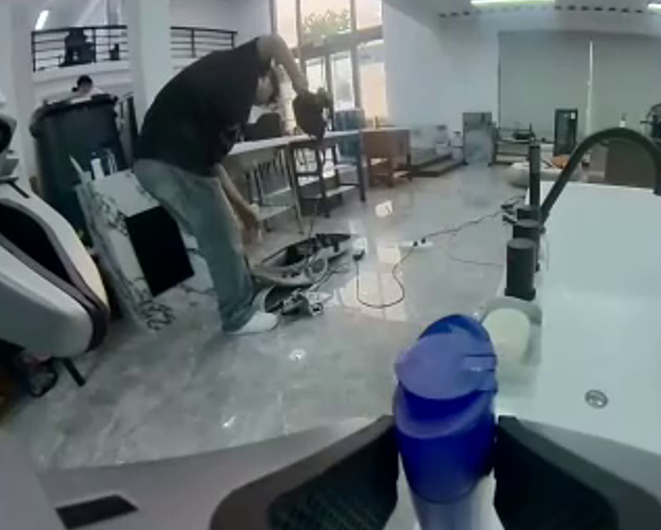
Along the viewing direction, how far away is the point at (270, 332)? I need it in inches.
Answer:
The point at (270, 332) sits about 62.8in away.
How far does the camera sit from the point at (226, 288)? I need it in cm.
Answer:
Roughly 160.9cm.
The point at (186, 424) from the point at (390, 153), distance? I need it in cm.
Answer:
approx 379.7cm
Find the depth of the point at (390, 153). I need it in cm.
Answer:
Close to 405.2cm.
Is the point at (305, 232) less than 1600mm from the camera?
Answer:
no
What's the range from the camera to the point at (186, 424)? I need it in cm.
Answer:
Roughly 114.9cm.
